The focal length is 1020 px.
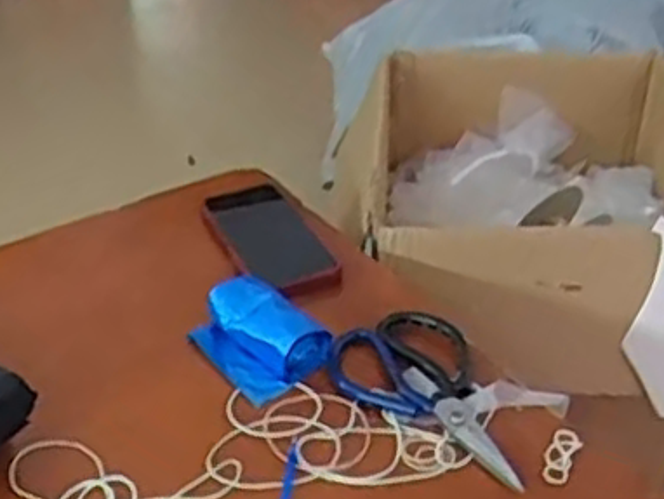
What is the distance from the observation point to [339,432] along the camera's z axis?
719mm

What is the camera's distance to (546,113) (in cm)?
123.9

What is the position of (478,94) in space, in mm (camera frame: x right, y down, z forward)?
(181, -191, 1261)

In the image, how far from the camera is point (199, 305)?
2.718 ft

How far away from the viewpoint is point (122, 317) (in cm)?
81.7

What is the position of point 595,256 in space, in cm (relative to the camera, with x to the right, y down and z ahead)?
(23.5, 0.6, 91.4)

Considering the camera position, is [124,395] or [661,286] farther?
[661,286]

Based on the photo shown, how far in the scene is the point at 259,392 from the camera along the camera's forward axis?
75.5 cm

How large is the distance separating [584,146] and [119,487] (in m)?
0.785

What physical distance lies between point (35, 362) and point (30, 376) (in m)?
0.015

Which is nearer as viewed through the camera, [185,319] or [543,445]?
[543,445]

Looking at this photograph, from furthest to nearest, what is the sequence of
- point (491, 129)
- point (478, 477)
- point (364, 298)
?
point (491, 129), point (364, 298), point (478, 477)

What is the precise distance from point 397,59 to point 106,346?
24.24 inches

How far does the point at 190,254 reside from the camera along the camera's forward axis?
896 millimetres

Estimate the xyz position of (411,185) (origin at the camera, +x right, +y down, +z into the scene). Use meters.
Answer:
(0.096, -0.078, 1.234)

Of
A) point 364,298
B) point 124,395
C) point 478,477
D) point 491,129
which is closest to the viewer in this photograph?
point 478,477

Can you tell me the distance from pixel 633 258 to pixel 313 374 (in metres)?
0.336

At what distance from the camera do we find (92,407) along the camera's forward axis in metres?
0.735

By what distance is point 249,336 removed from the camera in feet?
2.571

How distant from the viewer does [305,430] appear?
0.720m

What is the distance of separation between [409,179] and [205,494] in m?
0.646

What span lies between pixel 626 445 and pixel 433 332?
0.297 metres

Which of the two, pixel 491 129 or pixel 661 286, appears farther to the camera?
pixel 491 129
